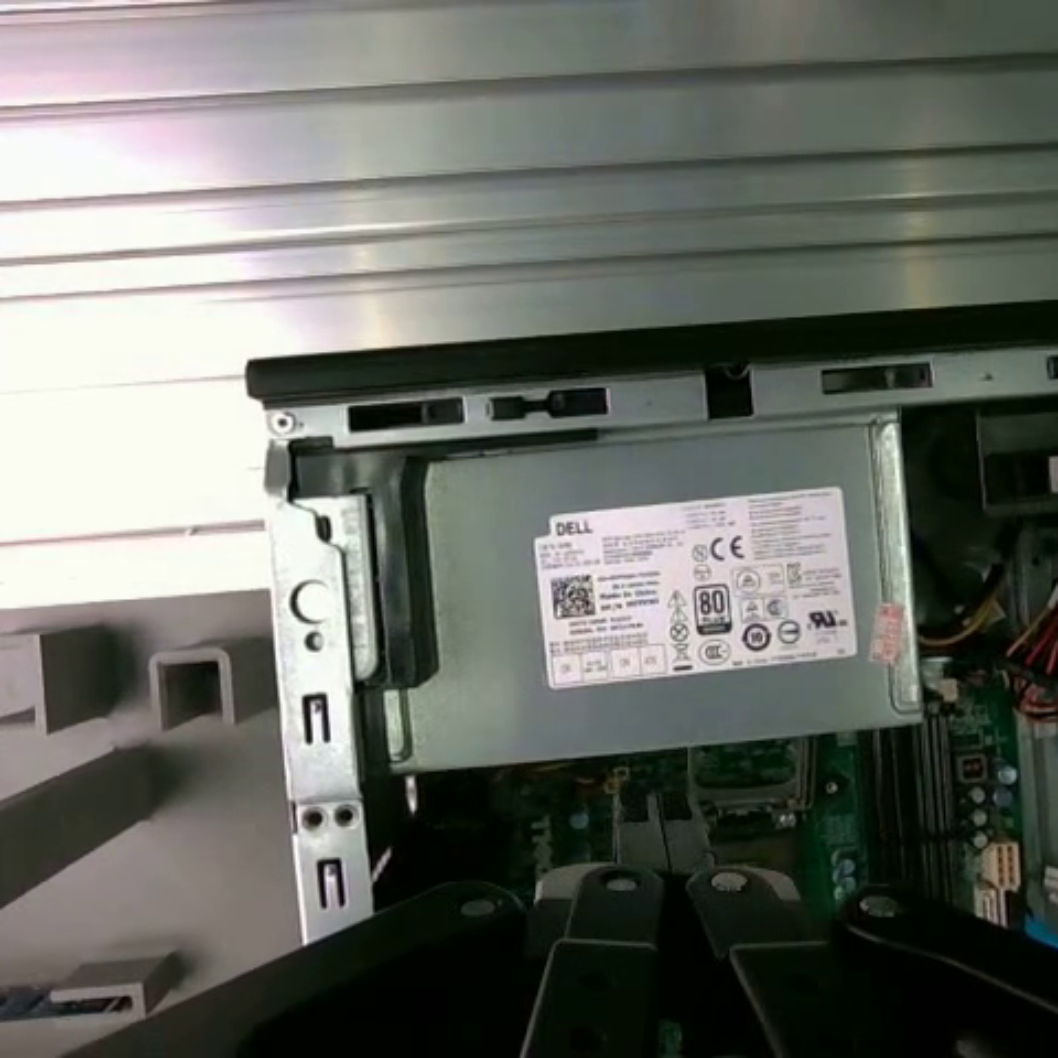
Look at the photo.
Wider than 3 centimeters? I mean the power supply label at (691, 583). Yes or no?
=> yes
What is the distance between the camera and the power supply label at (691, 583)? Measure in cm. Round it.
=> 22 centimeters.
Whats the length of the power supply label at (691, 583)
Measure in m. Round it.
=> It measures roughly 0.08 meters.
